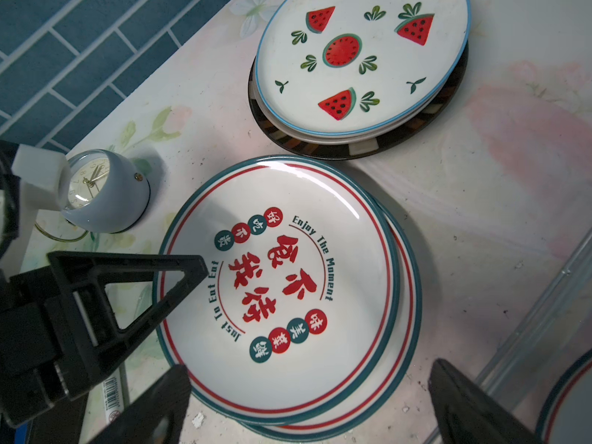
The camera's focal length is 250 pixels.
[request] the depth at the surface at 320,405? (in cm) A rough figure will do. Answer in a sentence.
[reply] The distance between the lens and the surface at 320,405 is 17 centimeters.
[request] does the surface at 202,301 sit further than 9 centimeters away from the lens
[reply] yes
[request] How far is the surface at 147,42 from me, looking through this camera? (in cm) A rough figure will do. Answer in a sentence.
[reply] The camera sees the surface at 147,42 at a depth of 42 centimeters.
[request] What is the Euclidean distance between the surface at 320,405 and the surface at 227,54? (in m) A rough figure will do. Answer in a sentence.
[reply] The segment joining the surface at 320,405 and the surface at 227,54 has a length of 0.41 meters.
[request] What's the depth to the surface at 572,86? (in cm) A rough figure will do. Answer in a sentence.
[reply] From where the picture was taken, the surface at 572,86 is about 22 centimeters away.
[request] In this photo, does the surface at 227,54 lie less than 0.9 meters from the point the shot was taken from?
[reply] yes
